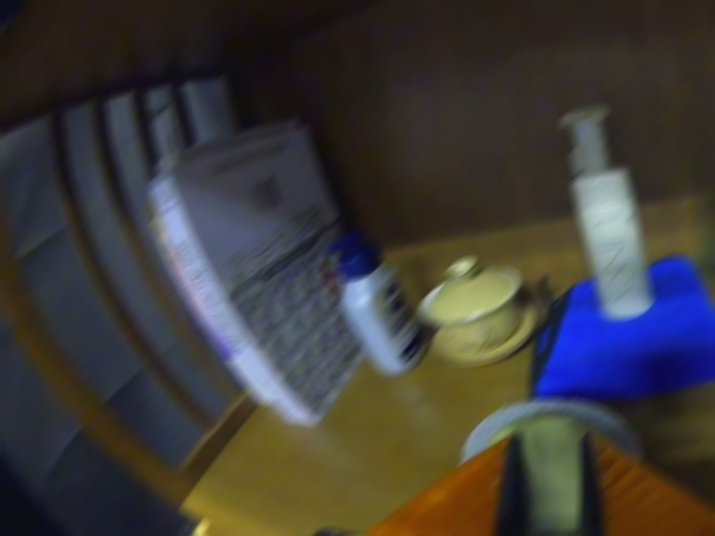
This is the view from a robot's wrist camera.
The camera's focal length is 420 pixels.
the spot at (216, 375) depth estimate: 38 cm
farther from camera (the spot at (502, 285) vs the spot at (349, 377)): the spot at (349, 377)
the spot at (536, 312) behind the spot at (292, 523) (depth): 10 cm
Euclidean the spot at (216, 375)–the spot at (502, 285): 28 cm
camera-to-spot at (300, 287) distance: 36 cm
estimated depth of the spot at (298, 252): 36 cm
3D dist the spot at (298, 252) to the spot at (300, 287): 3 cm
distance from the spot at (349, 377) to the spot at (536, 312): 18 cm
